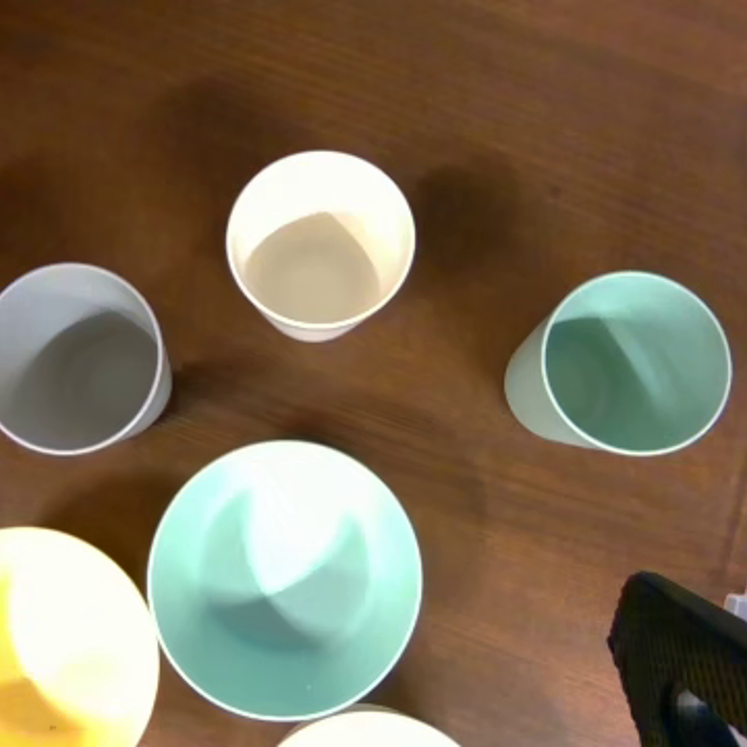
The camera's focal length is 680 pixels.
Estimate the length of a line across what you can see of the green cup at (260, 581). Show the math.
Physical size ≈ 12.1 cm
Edge pixels: (148, 581), (420, 581)
Size in the image = 420 - 148 = 272 px
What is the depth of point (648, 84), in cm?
38.2
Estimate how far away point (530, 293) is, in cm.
36.3
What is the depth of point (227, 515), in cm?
34.0
